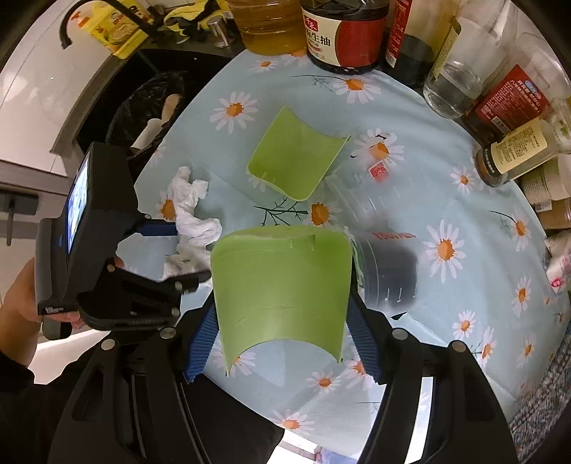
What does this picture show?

It shows a black gripper with bright green pads reaching toward a clear plastic item on a flowery table that also holds jars and bottles.

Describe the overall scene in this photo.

A gripper with green pads is held over a light blue, flower-patterned table, with a clear plastic item and a crumpled white tissue near it. Jars and bottles are crowded along the top and right of the table. A black bag with some trash in it is at the upper left, and a person's hand is visible at the left edge.

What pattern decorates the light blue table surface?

White daisies with orange centers

How much more distant than the point at (266,195) is the black-lined trash bin at pixel (150,106)?

The black-lined trash bin at pixel (150,106) sits 0.191 m further back.

